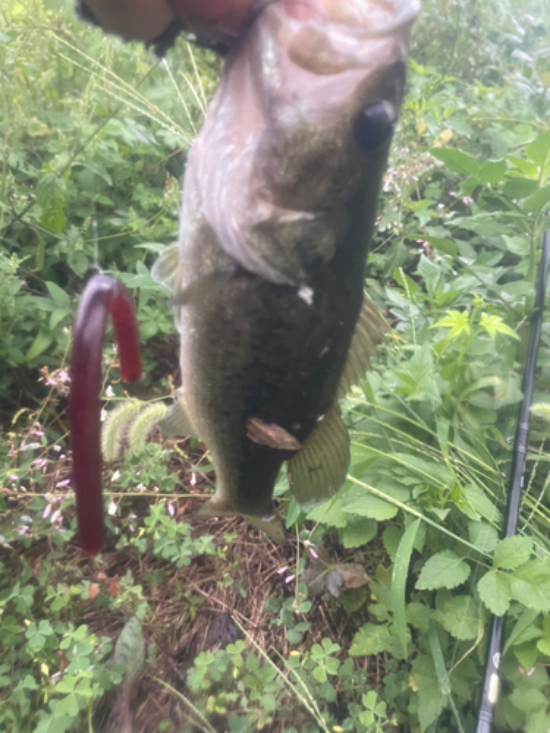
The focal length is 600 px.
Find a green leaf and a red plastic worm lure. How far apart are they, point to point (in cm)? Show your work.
Green leaf: pixel (402, 581), depth ≈ 39.2 cm
Red plastic worm lure: pixel (91, 389), depth ≈ 18.2 cm
Difference across the image ≈ 19.3 cm
Depth difference = 39.2 - 18.2 = 21.0 cm
Total distance = √(difference across the image² + depth difference²) = √(19.3² + 21.0²) = 28.5 cm
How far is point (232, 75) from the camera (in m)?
0.205
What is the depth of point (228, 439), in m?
0.291
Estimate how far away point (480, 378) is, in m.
0.465
